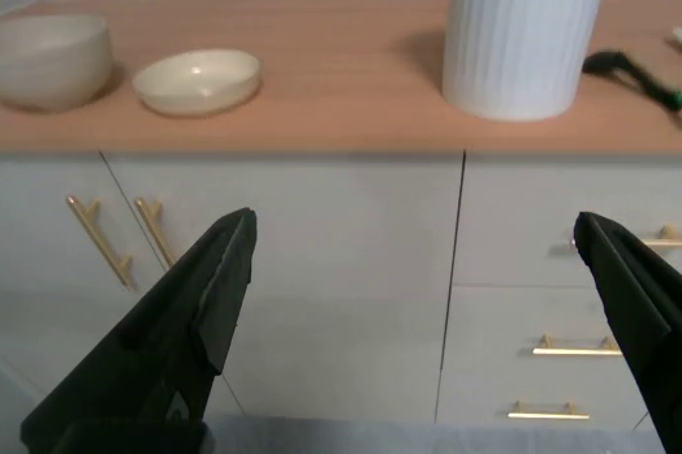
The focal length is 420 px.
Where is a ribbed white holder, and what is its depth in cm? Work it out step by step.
Position in the image: (517, 52)
Edges: (444, 60), (583, 60)
Size in the image = 583 - 444 = 139 px
Real size: about 12.9 cm
Depth = focal length * real size / size in the image = 420 * 12.9 / 139 = 39.0 cm
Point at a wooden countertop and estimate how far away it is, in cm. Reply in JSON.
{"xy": [350, 124], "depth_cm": 41.5}
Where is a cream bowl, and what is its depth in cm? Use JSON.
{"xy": [40, 55], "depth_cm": 39.8}
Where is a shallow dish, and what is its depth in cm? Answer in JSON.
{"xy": [197, 78], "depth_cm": 49.9}
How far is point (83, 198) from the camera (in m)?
0.497
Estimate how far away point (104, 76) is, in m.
0.469
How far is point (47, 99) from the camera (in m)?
0.435
